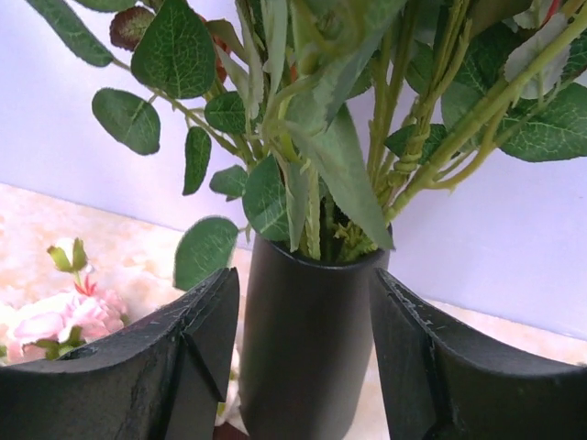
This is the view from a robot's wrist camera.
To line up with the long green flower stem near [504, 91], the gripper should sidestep right.
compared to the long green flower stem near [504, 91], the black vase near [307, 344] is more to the left in this shot.
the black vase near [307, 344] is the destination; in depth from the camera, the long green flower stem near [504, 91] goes farther
